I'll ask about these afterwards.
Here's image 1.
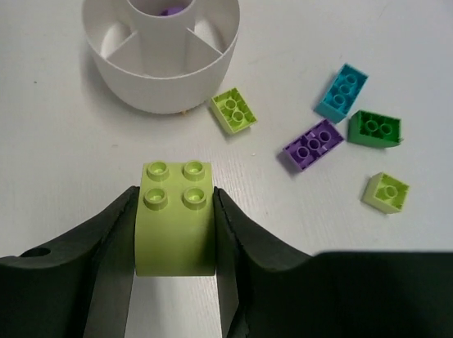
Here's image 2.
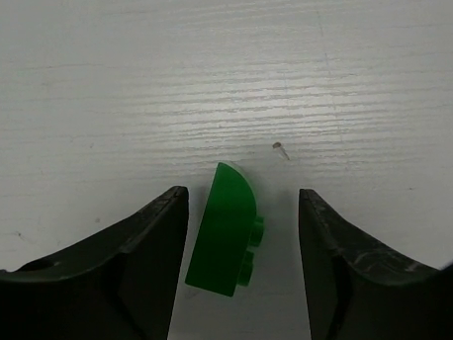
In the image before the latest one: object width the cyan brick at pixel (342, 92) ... 1.3 inches
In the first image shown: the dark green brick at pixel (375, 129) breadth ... 1.5 inches
